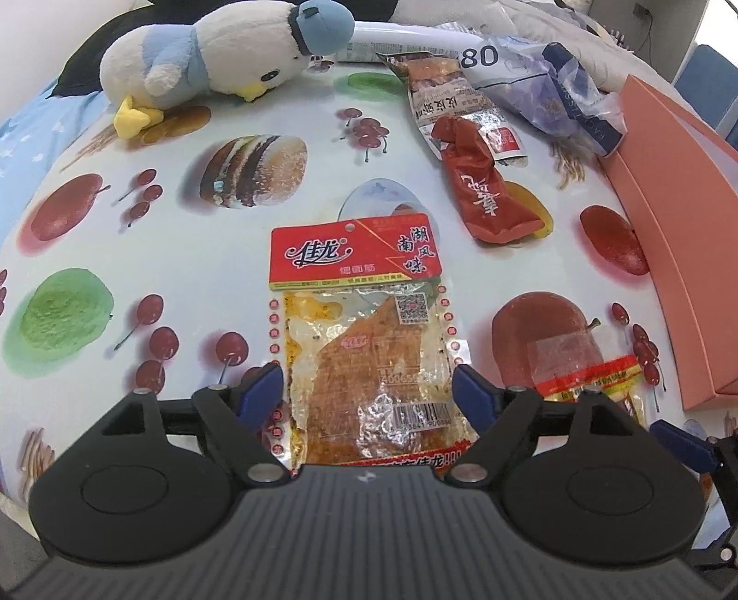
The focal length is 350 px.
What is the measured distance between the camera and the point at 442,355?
0.176m

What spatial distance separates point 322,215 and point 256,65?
7.07 inches

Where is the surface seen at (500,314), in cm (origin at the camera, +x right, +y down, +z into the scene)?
(7.8, 1.4, 19.6)

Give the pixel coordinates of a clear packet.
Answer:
[454, 101]

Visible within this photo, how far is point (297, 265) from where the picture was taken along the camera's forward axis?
20.0cm

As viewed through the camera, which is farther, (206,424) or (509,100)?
(509,100)

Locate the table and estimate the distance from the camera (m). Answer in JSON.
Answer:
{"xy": [193, 258], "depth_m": 0.197}

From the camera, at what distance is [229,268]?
19.6 cm

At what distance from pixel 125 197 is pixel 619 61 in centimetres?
93.1

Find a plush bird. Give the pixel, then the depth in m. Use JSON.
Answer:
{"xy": [217, 65], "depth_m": 0.248}

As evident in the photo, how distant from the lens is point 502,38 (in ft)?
1.007

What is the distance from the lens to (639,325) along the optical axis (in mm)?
203

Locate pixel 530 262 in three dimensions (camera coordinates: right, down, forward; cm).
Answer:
(11.3, -2.0, 22.3)

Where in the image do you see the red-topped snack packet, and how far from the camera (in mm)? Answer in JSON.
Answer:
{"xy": [365, 342], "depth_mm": 174}

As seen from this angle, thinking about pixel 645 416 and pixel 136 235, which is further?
pixel 136 235

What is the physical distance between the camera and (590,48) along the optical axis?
0.475 m

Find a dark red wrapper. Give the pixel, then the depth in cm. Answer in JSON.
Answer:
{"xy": [487, 194], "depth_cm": 23.1}

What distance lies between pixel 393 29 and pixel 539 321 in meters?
0.377

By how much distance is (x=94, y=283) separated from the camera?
0.175m

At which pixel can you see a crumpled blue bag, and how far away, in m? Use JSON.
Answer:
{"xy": [553, 92], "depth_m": 0.281}

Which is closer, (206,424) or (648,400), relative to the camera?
(206,424)

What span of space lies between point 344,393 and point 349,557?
11.7 centimetres

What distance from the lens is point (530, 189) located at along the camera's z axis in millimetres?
270
